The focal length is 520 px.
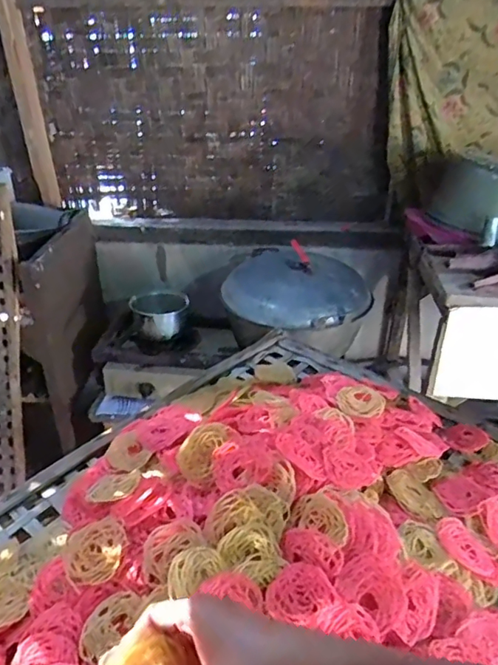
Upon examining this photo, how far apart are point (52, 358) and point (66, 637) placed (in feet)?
3.689

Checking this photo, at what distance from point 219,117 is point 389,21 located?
1.819 ft

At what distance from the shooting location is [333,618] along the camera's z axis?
0.472 metres

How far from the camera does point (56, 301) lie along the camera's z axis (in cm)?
147.6

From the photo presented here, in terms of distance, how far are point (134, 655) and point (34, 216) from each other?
1704mm

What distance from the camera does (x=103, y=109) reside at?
166.8 cm

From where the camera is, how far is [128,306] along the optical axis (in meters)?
1.616

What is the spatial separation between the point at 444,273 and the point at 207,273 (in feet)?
2.716

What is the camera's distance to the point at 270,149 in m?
1.715

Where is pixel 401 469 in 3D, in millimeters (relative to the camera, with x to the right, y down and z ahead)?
(193, 173, 659)

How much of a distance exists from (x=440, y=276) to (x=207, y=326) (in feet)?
2.888

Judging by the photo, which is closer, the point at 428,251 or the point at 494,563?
the point at 494,563

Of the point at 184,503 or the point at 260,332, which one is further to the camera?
the point at 260,332

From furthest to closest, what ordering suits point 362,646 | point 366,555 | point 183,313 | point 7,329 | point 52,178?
point 52,178
point 183,313
point 7,329
point 366,555
point 362,646

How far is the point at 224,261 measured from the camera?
172.1 cm

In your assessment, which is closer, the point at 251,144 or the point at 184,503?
the point at 184,503

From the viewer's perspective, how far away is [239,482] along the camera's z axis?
56.8 cm

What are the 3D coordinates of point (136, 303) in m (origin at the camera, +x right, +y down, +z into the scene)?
(-0.344, -0.089, 1.587)

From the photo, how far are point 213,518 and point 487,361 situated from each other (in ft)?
3.301

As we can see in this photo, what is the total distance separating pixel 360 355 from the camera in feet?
6.744

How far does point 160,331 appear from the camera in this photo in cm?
155.0

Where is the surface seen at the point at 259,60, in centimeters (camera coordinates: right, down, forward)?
(3.1, -80.4, 153.5)

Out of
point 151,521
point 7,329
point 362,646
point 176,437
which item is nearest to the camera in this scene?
point 362,646
